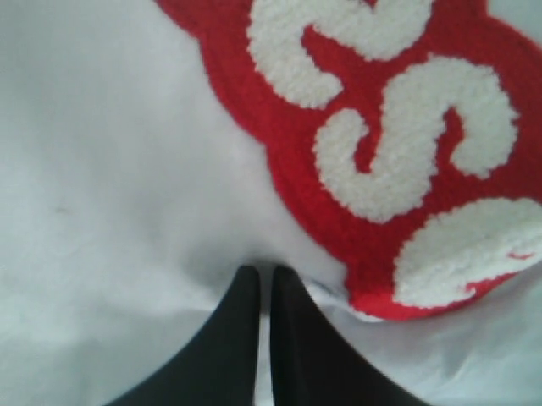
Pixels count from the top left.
distance camera pixel (472,52)
(A) 98 millimeters
(B) 45 millimeters
=> (A) 98 millimeters
distance camera pixel (347,166)
(A) 110 millimeters
(B) 179 millimeters
=> (A) 110 millimeters
distance camera pixel (322,24)
(A) 103 millimeters
(B) 37 millimeters
(C) 61 millimeters
=> (A) 103 millimeters
distance camera pixel (70,306)
(A) 185 millimeters
(B) 89 millimeters
(C) 267 millimeters
(D) 128 millimeters
=> (D) 128 millimeters
distance camera pixel (383,232)
(A) 67 millimeters
(B) 111 millimeters
(C) 41 millimeters
(D) 183 millimeters
=> (B) 111 millimeters
